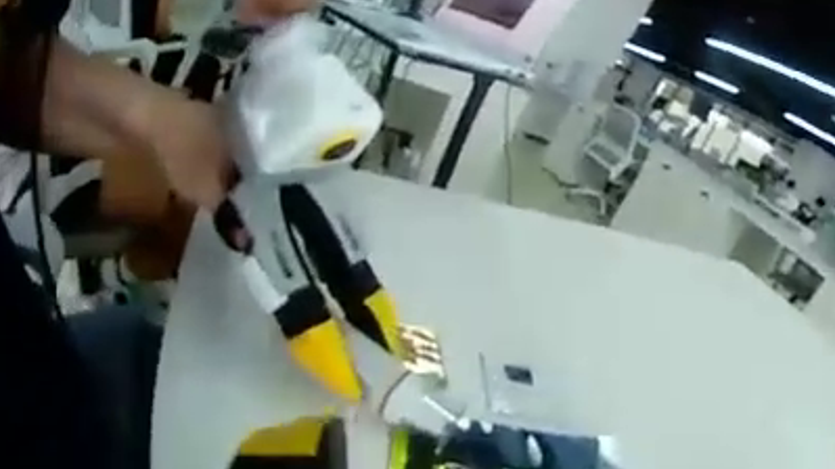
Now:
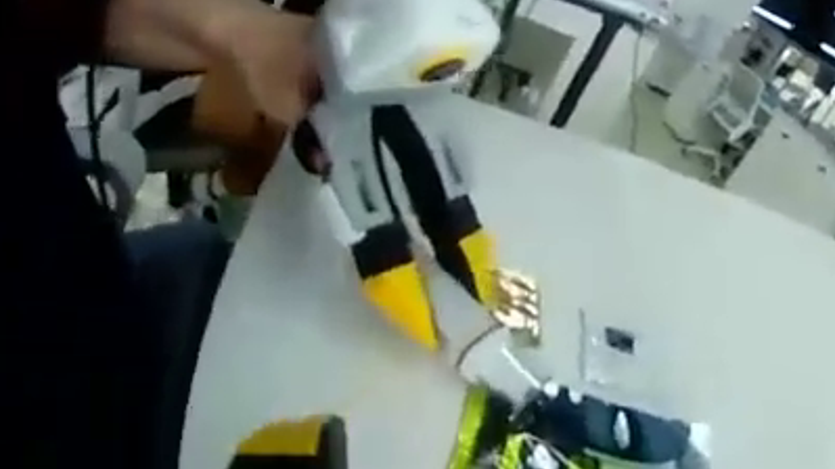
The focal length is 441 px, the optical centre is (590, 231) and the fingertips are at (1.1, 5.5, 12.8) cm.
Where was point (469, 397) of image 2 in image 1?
[392, 437]
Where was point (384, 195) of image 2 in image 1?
[298, 263]
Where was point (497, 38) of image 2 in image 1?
[381, 118]
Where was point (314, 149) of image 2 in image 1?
[236, 227]
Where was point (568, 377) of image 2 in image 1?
[477, 411]
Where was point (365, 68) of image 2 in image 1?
[276, 152]
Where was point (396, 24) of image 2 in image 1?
[300, 112]
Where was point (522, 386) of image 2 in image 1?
[440, 422]
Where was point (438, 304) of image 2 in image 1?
[356, 356]
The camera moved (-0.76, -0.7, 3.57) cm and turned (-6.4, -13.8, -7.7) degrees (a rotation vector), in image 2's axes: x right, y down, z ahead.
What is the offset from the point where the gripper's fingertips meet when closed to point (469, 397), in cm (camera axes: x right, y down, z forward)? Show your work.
In image 1: (392, 437)
Lens distortion: too large to triangulate
Depth by eye ≈ 21.2 cm
Right of the camera ≈ -6.3 cm
Down from the camera ≈ 8.6 cm
From the fingertips = (right, down, depth) - fingertips = (-6.3, 8.6, 21.2) - (1.1, 5.5, 12.8) = (-7.4, 3.1, 8.4) cm
Between the fingers? no
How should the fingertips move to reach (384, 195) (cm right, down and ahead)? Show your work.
In image 1: (298, 263)
Lens distortion: too large to triangulate
Depth by eye ≈ 19.1 cm
Right of the camera ≈ -9.7 cm
Down from the camera ≈ -1.7 cm
From the fingertips = (right, down, depth) - fingertips = (-9.7, -1.7, 19.1) - (1.1, 5.5, 12.8) = (-10.8, -7.2, 6.3) cm
Between the fingers? no
